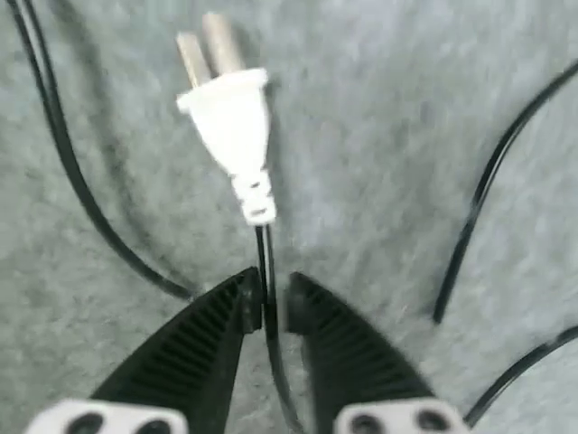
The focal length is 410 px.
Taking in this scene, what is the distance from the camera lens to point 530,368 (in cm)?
21.1

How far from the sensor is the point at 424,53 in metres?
0.129

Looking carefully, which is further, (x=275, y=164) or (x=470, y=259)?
(x=470, y=259)

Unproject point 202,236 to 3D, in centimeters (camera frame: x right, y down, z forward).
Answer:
(-3.1, 0.6, 13.3)

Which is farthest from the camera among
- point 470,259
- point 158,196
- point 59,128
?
point 470,259

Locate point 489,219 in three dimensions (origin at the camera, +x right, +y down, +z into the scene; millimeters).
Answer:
(77, 1, 163)

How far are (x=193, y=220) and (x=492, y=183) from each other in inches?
4.40

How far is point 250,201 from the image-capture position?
118mm

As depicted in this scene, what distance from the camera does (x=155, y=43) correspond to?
10.8 cm

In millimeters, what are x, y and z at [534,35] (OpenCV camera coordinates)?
(80, -61, 137)

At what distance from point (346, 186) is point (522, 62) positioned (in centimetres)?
7.4

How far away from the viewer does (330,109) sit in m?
0.127

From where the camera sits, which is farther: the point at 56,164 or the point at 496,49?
the point at 496,49

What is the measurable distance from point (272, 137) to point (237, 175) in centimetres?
2.0

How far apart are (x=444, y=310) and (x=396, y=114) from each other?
89mm

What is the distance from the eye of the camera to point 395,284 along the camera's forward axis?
16.2cm

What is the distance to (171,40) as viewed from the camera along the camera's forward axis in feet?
0.358

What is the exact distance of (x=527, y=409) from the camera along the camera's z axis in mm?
224

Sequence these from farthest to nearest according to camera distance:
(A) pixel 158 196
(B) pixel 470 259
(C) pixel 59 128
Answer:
(B) pixel 470 259 → (A) pixel 158 196 → (C) pixel 59 128

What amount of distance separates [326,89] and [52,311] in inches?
4.34

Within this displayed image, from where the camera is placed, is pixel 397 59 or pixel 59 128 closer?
pixel 59 128

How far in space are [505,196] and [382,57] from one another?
0.077 meters

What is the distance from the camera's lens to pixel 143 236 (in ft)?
0.419
